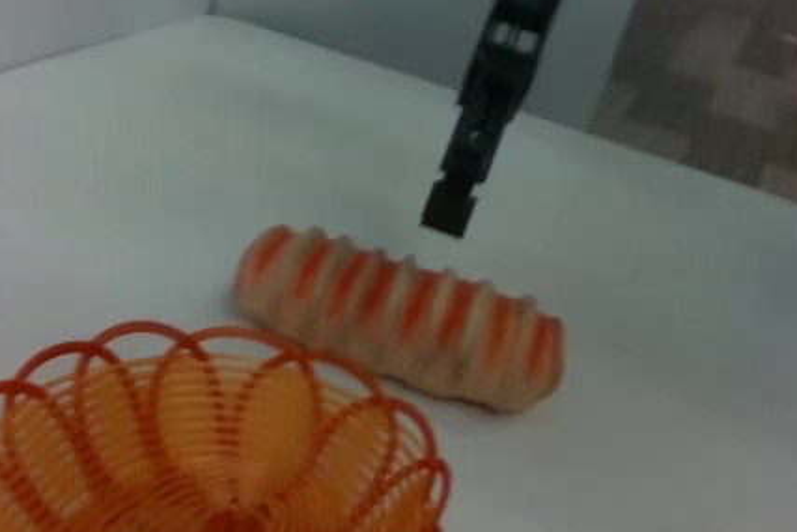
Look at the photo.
| the bread located at (x=405, y=312) long side | 134 millimetres |
| breadth of the bread located at (x=405, y=312) | 48 millimetres |
| depth reading for the basket located at (x=167, y=497) | 342 millimetres |
